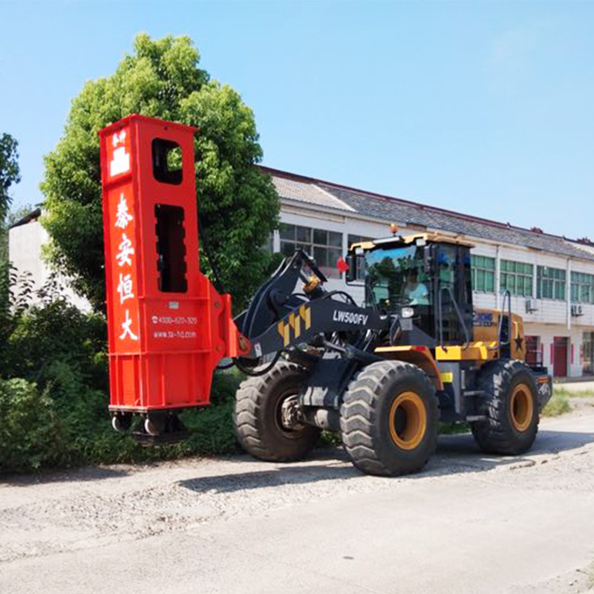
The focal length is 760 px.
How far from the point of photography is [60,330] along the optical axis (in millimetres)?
13328

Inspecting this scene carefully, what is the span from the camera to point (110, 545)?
619 cm

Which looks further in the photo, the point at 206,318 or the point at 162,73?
the point at 162,73

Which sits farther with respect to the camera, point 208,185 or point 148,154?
point 208,185

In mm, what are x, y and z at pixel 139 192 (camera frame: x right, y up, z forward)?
(-1665, 1106, 8039)

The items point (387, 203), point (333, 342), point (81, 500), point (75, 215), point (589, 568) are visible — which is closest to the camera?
point (589, 568)

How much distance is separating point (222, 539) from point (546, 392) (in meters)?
7.64

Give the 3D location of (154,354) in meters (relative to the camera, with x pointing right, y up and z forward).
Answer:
(-1.49, -0.60, 7.93)

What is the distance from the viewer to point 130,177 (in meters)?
8.13

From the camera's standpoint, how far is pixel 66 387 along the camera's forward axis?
11.3 m

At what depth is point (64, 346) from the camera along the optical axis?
13.0 metres

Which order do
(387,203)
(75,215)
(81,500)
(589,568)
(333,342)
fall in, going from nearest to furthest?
1. (589,568)
2. (81,500)
3. (333,342)
4. (75,215)
5. (387,203)

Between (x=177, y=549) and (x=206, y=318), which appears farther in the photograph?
(x=206, y=318)

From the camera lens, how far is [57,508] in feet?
24.6

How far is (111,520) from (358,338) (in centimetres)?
485

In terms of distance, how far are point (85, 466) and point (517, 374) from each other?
6.19 metres

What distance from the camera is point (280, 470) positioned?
964cm

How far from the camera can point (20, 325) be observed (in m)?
12.9

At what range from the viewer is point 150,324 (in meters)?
7.94

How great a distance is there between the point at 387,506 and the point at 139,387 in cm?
282

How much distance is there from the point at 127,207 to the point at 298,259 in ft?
8.36

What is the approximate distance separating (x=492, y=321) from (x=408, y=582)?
750cm

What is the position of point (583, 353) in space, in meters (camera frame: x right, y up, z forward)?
(16.98, -3.36, 44.88)
